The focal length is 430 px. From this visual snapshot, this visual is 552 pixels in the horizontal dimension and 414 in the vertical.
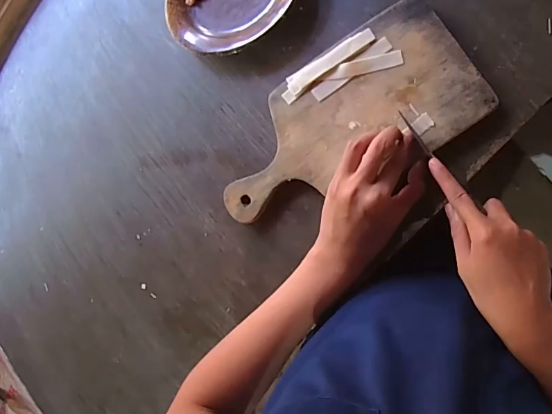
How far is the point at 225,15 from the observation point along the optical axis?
1.670ft

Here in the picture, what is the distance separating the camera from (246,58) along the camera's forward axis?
51.0cm

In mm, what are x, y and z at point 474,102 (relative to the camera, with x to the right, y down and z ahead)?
(205, -113, 406)

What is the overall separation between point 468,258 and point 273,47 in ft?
1.09

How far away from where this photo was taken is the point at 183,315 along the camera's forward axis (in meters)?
0.56

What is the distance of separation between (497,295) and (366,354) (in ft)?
0.41

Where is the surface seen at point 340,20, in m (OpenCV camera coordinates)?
(0.067, -0.222, 0.468)

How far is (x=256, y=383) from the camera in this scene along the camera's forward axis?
42.7 cm

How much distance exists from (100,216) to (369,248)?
41.4cm

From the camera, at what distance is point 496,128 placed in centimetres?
41.4

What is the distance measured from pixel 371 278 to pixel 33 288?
0.63 metres

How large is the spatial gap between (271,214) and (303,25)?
0.23m

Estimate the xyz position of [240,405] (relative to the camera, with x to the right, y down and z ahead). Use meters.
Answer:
(-0.046, 0.208, 0.419)

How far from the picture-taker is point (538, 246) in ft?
1.08

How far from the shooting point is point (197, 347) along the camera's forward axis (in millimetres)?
553

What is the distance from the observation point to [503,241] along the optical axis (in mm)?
329

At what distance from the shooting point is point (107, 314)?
2.046 feet

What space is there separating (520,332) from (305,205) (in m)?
0.27
